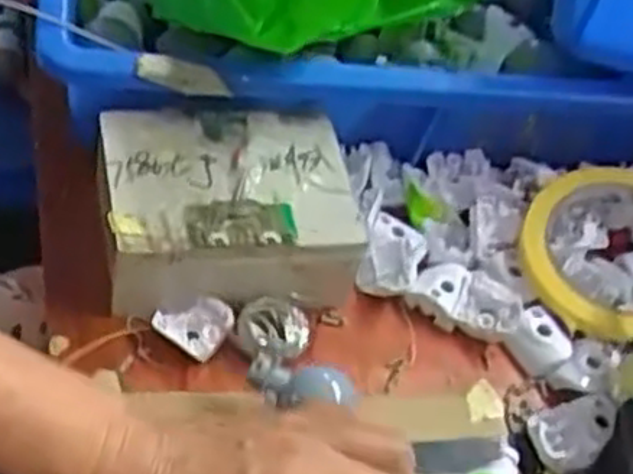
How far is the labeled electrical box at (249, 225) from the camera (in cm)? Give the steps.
Endpoints: (104, 211), (361, 213)
Actual size ≈ 13.1 cm
Size in the image = √((361 − 104)² + (213 − 211)²) = 257 px
Focal length ≈ 950 px
Depth = focal length × actual size ÷ size in the image = 950 × 13.1 ÷ 257 = 48.4 cm
